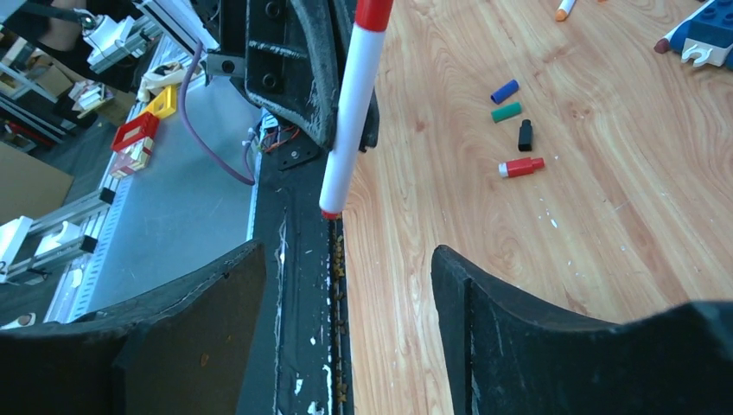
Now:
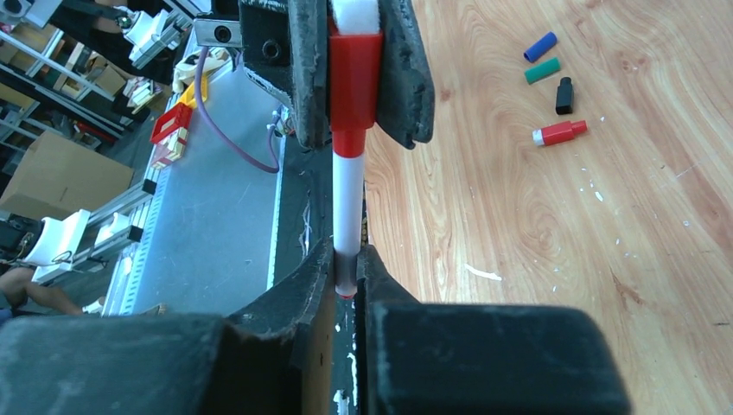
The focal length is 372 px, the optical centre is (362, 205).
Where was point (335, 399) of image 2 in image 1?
[310, 410]
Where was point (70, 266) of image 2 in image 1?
[4, 278]
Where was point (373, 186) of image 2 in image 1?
[350, 206]
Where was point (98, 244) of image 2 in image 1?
[40, 254]
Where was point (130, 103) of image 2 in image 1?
[76, 107]
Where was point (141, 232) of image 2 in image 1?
[95, 242]
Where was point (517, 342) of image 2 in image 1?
on the gripper
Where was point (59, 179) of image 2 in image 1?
out of view
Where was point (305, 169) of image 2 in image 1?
[282, 186]
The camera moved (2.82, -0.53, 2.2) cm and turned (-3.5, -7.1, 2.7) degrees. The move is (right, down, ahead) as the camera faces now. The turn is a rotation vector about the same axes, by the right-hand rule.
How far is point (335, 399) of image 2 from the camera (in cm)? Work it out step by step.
Same point in image 1: (310, 410)
Lens distortion: small
With the camera's turn undone = (310, 410) rotated by (3.5, 7.1, -2.7) degrees = (366, 381)
Shift in x = 366 - 335 = 31 px
Pixels from centre = 366 - 362 = 4 px
Depth = (focal length * move right - pixels from centre * move ahead) / shift = (372 * 2.82 - 4 * 2.2) / 31 = (1049.04 - 8.8) / 31 = 1040.24 / 31 = 33.6 cm
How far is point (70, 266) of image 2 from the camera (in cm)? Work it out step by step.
Same point in image 1: (4, 278)
Lens distortion: small
With the camera's turn undone = (4, 278) rotated by (3.5, 7.1, -2.7) degrees = (90, 262)
Shift in x = 90 - 70 = 20 px
Pixels from centre = 90 - 362 = -272 px
Depth = (focal length * move right - pixels from centre * move ahead) / shift = (372 * 2.82 - (-272) * 2.2) / 20 = (1049.04 - (-598.4)) / 20 = 1647.44 / 20 = 82.4 cm
